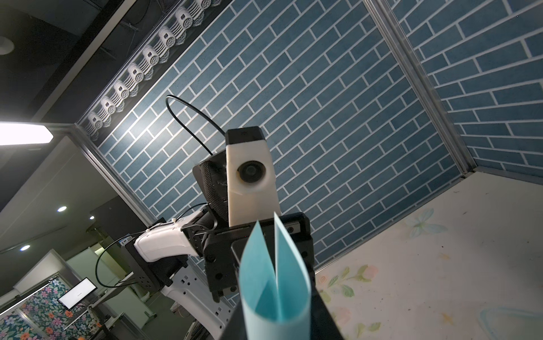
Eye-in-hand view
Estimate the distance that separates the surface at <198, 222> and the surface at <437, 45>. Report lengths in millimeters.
around 669 mm
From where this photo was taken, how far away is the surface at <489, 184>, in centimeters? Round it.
around 50 cm
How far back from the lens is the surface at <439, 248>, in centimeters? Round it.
around 45 cm
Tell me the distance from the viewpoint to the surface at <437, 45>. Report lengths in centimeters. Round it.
around 48 cm
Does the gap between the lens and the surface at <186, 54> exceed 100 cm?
no
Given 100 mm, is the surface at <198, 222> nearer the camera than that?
no
